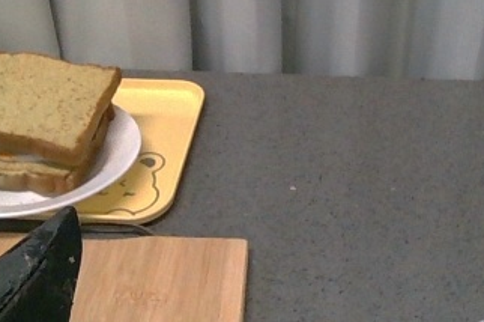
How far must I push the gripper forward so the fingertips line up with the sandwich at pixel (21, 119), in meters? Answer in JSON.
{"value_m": 0.339}
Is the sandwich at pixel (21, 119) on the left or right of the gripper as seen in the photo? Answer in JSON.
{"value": "left"}
